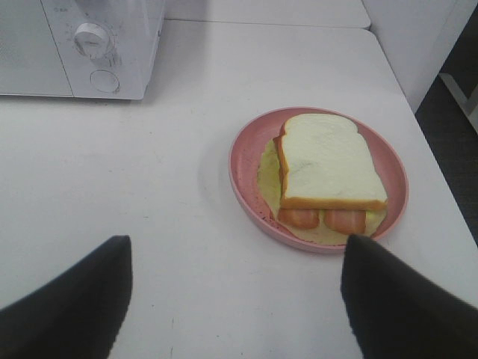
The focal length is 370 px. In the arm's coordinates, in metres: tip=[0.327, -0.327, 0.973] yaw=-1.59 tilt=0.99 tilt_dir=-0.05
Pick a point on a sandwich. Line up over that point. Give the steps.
Sandwich: pixel (323, 190)
Where the gripper would land: below the image
Gap right in the image ≈ 0.102 m
Gap up in the image ≈ 0.156 m
Image right, in the arm's axes = (cos(yaw), sin(yaw)) = (cos(-1.59), sin(-1.59)) = (-0.019, -1.000)
Image up, in the arm's axes = (-sin(yaw), cos(yaw)) = (1.000, -0.019)
Move = gap right × image right + gap up × image up = 0.102 × (-0.019, -1.000) + 0.156 × (1.000, -0.019) = (0.154, -0.105) m
New position = tip + move = (0.327, -0.327) + (0.154, -0.105) = (0.481, -0.432) m
Length of the move = √(0.154² + (-0.105)²) = 0.186 m
Already lined up (within 0.02 m)? 0.186 ≥ 0.02, so no
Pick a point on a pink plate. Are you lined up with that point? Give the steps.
Pink plate: pixel (252, 137)
Where the gripper would land: below the image
Gap right in the image ≈ 0.038 m
Gap up in the image ≈ 0.260 m
Image right, in the arm's axes = (cos(yaw), sin(yaw)) = (cos(-1.59), sin(-1.59)) = (-0.019, -1.000)
Image up, in the arm's axes = (-sin(yaw), cos(yaw)) = (1.000, -0.019)
Move = gap right × image right + gap up × image up = 0.038 × (-0.019, -1.000) + 0.260 × (1.000, -0.019) = (0.259, -0.043) m
New position = tip + move = (0.327, -0.327) + (0.259, -0.043) = (0.586, -0.370) m
Length of the move = √(0.259² + (-0.043)²) = 0.263 m
Lined up (within 0.02 m)? 0.263 ≥ 0.02, so no
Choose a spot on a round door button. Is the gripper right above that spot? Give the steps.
Round door button: pixel (103, 80)
Where the gripper would land: below the image
Gap right in the image ≈ -0.156 m
Gap up in the image ≈ 0.331 m
Image right, in the arm's axes = (cos(yaw), sin(yaw)) = (cos(-1.59), sin(-1.59)) = (-0.019, -1.000)
Image up, in the arm's axes = (-sin(yaw), cos(yaw)) = (1.000, -0.019)
Move = gap right × image right + gap up × image up = -0.156 × (-0.019, -1.000) + 0.331 × (1.000, -0.019) = (0.334, 0.150) m
New position = tip + move = (0.327, -0.327) + (0.334, 0.150) = (0.661, -0.177) m
Length of the move = √(0.334² + 0.150²) = 0.366 m
Lined up (within 0.02 m)? 0.366 ≥ 0.02, so no
